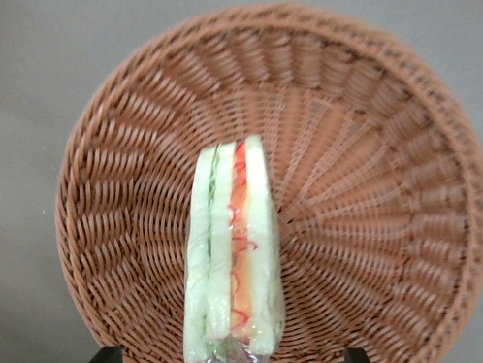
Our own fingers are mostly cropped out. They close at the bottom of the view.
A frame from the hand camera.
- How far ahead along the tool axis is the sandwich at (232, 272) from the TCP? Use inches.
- Around 1.9 in.
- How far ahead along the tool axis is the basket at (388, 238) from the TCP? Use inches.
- Around 5.1 in.
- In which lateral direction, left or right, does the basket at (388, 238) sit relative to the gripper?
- Right.
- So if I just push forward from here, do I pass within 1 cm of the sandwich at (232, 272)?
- No.
